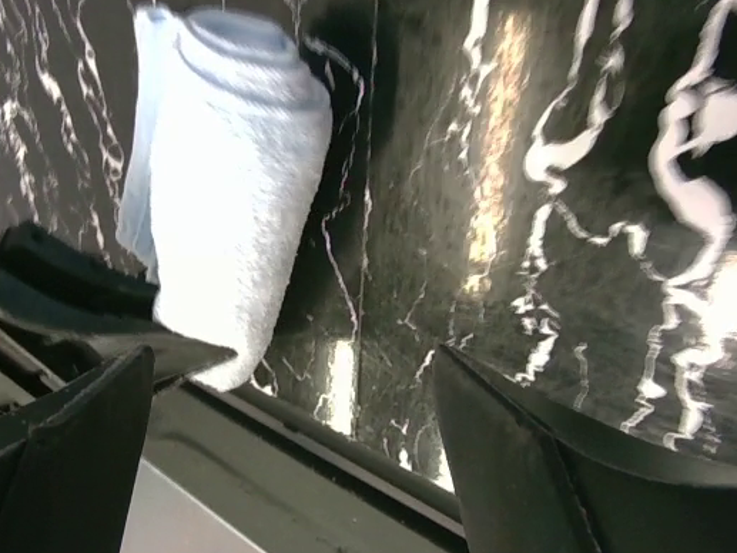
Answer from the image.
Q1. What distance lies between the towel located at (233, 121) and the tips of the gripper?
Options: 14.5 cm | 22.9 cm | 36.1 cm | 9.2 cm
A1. 9.2 cm

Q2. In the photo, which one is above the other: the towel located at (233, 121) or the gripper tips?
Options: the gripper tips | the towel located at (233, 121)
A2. the towel located at (233, 121)

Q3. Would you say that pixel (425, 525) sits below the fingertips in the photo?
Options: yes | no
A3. yes

